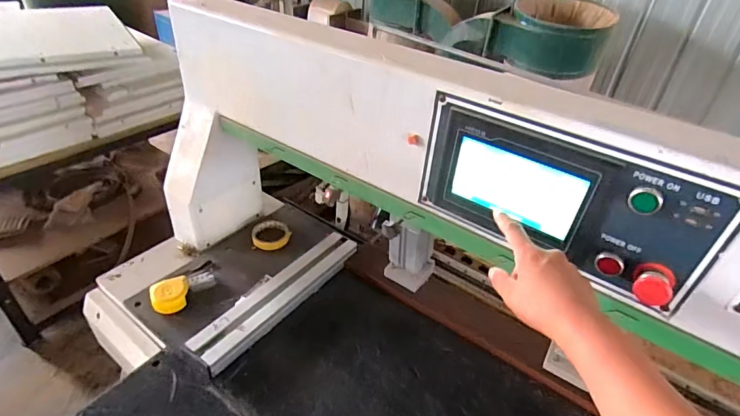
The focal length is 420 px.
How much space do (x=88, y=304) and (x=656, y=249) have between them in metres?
0.999

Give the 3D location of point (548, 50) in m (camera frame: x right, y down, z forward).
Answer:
(0.795, -0.702, 1.864)

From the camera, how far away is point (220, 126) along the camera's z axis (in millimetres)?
841

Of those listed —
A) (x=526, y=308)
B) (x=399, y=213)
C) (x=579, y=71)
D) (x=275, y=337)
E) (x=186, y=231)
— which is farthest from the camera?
(x=579, y=71)

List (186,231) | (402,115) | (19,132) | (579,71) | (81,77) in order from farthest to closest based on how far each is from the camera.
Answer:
(579,71) > (81,77) > (19,132) > (186,231) > (402,115)

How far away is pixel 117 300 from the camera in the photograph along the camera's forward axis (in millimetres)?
832

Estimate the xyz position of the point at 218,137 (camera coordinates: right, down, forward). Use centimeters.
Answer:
(-30.5, -14.2, 84.5)

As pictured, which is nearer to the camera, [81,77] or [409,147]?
[409,147]

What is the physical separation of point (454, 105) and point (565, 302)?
262 millimetres

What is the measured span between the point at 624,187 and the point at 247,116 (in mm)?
645

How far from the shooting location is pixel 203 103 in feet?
2.776

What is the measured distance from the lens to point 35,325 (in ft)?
4.945

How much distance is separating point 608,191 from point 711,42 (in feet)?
7.072

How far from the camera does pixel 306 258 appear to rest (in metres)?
0.923

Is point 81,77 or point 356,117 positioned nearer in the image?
point 356,117

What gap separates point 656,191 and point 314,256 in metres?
0.666

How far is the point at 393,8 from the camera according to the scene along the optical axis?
252.0cm

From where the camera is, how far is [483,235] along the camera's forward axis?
580 mm

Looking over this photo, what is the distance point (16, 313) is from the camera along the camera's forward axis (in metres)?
1.462

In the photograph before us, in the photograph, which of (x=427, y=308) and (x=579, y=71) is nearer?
(x=427, y=308)

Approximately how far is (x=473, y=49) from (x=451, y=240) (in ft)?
6.138

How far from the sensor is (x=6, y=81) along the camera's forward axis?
118.2cm

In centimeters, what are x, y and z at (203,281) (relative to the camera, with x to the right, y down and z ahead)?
(-34.3, 15.1, 86.4)
